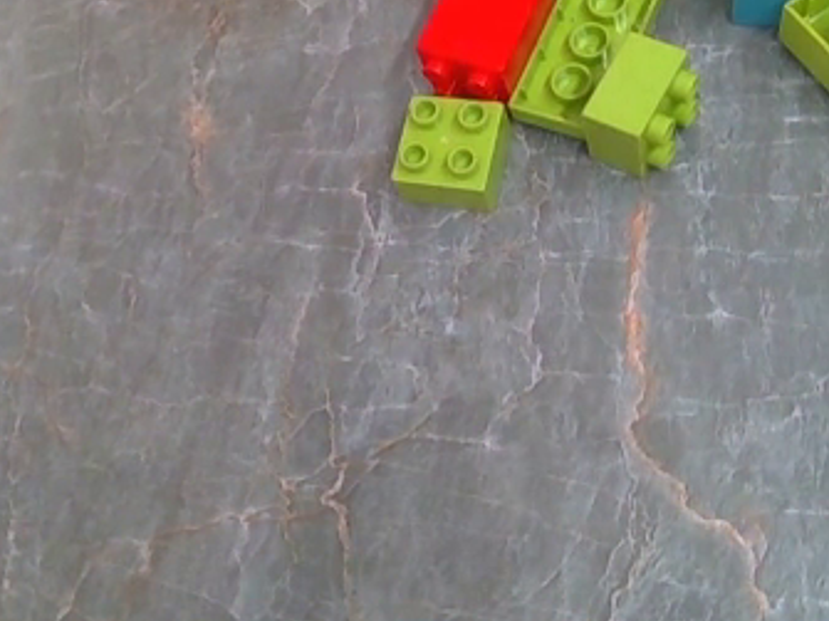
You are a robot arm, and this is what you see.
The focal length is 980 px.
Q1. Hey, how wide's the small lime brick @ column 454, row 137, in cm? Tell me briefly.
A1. Close to 3.3cm.

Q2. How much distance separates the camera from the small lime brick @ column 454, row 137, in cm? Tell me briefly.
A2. 31.7cm or so.

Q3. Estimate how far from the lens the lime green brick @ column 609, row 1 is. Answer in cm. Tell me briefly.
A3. About 33.0cm from the camera.

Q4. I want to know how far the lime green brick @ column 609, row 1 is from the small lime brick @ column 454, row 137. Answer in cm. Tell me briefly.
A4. roughly 7.4cm

